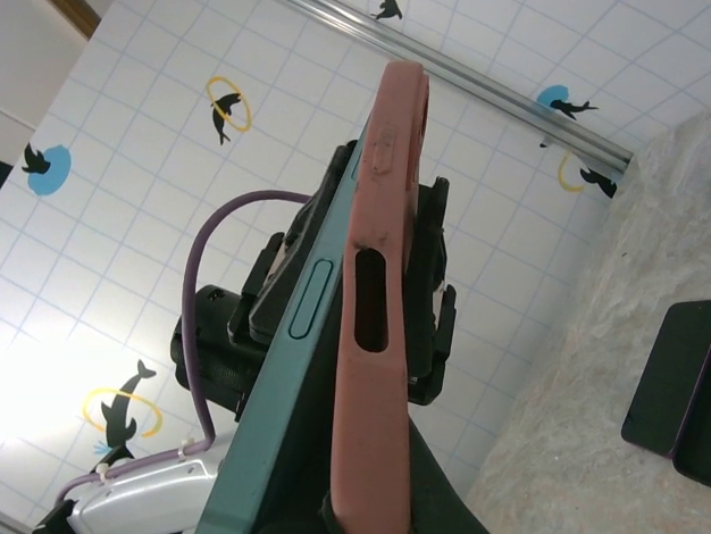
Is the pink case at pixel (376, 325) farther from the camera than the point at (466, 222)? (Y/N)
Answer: N.
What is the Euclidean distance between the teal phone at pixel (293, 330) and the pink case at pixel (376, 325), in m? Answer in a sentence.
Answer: The straight-line distance between the teal phone at pixel (293, 330) and the pink case at pixel (376, 325) is 0.021 meters.
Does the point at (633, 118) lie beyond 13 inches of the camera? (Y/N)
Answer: Y.
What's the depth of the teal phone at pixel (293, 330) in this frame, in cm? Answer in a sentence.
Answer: The range from the camera to the teal phone at pixel (293, 330) is 8.6 centimeters.
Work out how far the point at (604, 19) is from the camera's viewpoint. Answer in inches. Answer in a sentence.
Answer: From the viewpoint of this photo, the point at (604, 19) is 21.7 inches away.
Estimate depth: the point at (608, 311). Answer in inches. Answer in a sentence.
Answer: Seen from the camera, the point at (608, 311) lies at a depth of 22.3 inches.
